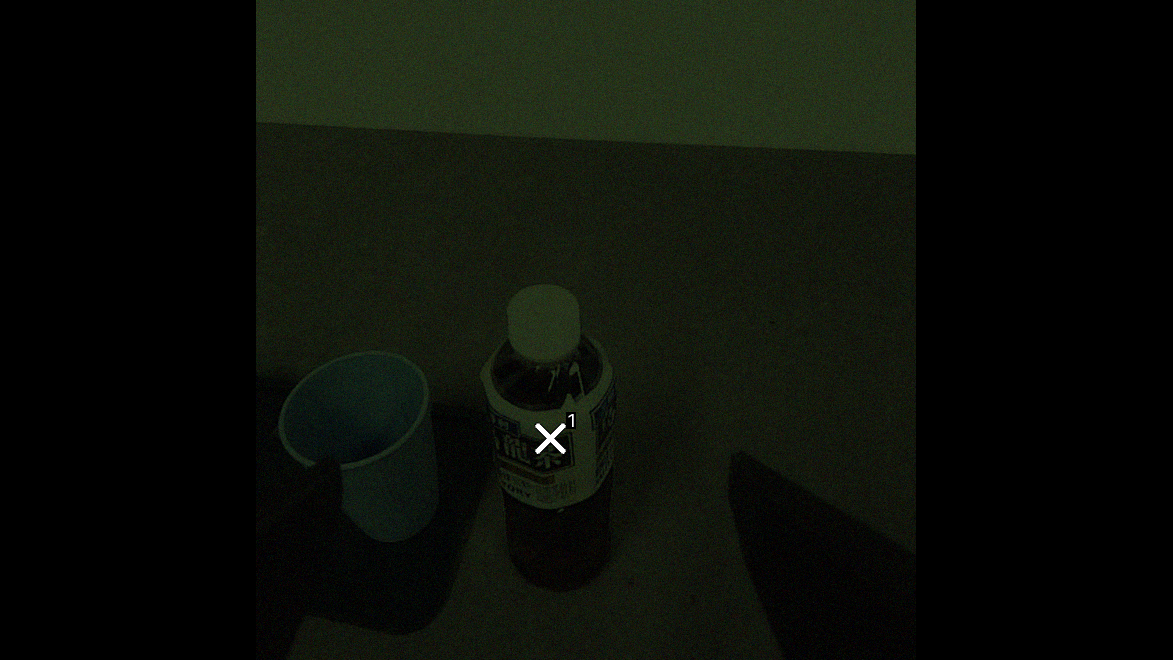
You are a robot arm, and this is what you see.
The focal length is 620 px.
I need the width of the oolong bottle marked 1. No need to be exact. roughly 58 millimetres
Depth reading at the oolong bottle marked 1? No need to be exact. roughly 270 millimetres
